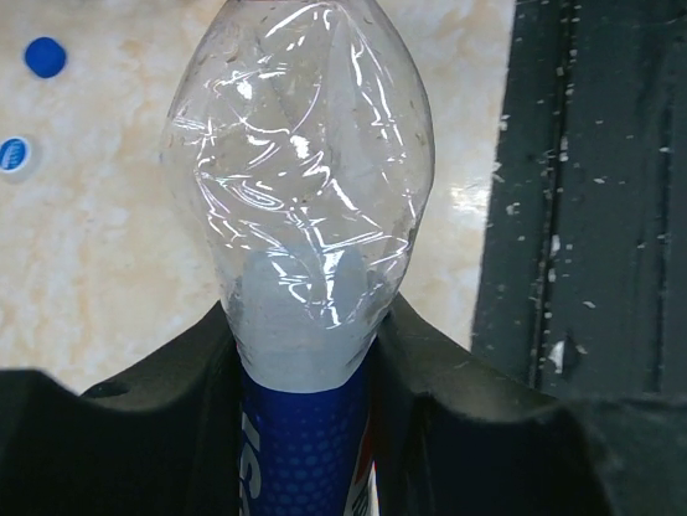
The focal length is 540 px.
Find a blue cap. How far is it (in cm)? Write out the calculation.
Location: (45, 53)
Edges: (31, 43), (59, 71)
Span in pixels = sqrt((59 - 31)^2 + (71 - 43)^2) = 40 px
Physical span ≈ 3.0 cm
Distance = focal length * physical span / span in pixels = 540 * 3.0 / 40 = 40.5 cm
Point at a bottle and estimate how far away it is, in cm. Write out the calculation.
Location: (296, 155)
Edges: (199, 218), (419, 218)
Span in pixels = 419 - 199 = 220 px
Physical span ≈ 3.9 cm
Distance = focal length * physical span / span in pixels = 540 * 3.9 / 220 = 9.6 cm
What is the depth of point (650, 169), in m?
0.33
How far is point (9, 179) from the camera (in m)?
0.40
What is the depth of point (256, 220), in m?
0.09
